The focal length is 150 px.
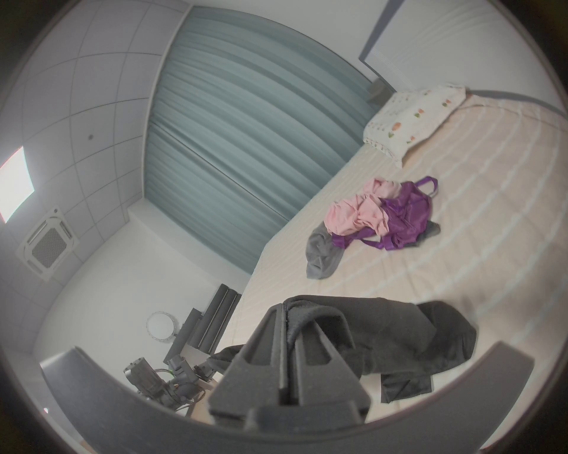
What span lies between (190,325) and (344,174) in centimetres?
281.9

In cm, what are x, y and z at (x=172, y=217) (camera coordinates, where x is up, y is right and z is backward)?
(18.2, -218.7, -260.0)

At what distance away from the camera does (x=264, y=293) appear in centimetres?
90.2

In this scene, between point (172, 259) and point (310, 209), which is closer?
point (310, 209)

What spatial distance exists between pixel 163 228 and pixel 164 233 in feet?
0.36

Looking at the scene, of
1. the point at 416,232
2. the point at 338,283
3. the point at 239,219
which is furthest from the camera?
the point at 239,219

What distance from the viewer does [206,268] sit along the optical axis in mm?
2584

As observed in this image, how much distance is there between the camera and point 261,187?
69.82 inches

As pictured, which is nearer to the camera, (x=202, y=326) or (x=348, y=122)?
(x=348, y=122)

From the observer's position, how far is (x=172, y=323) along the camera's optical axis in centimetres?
196.4

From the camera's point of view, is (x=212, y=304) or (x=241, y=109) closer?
(x=241, y=109)

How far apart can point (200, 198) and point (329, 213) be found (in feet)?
7.11

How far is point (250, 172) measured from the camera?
1690mm

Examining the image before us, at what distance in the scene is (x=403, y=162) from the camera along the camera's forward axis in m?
0.47

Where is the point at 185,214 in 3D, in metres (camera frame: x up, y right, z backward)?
(0.221, -1.728, -2.423)

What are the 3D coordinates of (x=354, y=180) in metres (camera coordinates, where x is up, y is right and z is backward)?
(0.262, 0.400, -0.797)

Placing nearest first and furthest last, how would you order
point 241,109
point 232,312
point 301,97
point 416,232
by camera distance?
1. point 416,232
2. point 301,97
3. point 241,109
4. point 232,312

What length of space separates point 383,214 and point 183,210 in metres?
2.84

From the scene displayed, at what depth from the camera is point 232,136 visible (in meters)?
1.48

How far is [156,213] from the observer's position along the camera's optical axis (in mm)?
2482

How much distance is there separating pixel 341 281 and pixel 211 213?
2.23 m

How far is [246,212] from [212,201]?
21.77 inches

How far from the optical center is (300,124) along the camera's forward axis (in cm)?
127.6
